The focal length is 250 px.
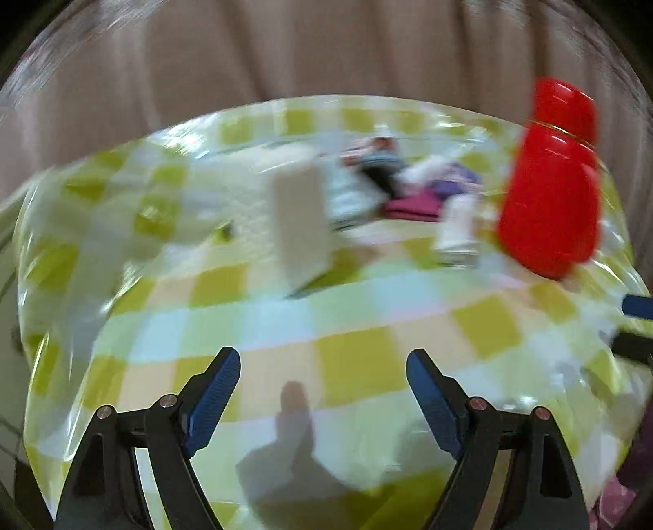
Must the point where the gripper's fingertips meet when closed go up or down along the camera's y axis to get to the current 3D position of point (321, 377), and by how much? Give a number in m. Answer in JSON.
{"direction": "down", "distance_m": 0.032}

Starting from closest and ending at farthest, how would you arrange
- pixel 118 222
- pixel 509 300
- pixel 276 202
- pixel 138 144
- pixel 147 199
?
pixel 276 202, pixel 509 300, pixel 118 222, pixel 147 199, pixel 138 144

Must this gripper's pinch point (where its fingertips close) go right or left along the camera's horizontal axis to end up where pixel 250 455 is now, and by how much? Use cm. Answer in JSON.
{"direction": "left", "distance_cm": 4.3}

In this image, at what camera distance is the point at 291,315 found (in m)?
0.21

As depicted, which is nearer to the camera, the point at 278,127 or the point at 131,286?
the point at 131,286

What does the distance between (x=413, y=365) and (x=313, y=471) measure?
8.3cm

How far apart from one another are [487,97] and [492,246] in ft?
1.47

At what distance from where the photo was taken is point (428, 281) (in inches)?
8.98

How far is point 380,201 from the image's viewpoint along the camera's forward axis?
319 mm

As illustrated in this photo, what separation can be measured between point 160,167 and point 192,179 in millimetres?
70

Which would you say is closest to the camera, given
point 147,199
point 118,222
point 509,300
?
point 509,300

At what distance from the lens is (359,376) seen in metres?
0.16

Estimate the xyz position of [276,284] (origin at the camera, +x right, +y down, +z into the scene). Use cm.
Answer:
(-3.9, 0.5, 21.3)

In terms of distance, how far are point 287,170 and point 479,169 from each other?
0.41 meters

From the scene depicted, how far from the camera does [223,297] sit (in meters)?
0.23

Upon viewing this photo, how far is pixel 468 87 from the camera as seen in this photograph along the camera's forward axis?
1.230 ft

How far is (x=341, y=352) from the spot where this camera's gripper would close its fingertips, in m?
0.05

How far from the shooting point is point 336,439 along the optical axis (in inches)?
5.03

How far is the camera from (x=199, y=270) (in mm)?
272

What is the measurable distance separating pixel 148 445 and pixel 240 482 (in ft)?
0.30

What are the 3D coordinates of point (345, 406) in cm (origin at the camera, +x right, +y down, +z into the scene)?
(1.4, 8.0, 14.5)

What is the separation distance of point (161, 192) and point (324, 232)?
244mm

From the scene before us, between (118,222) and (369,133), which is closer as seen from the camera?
(118,222)

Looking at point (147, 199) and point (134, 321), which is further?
point (147, 199)

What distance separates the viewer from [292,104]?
39.1cm

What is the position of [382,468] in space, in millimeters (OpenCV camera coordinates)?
(34, 107, 110)

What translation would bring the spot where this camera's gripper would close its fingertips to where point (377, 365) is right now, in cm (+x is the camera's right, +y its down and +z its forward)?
(3.8, 2.5, 3.5)
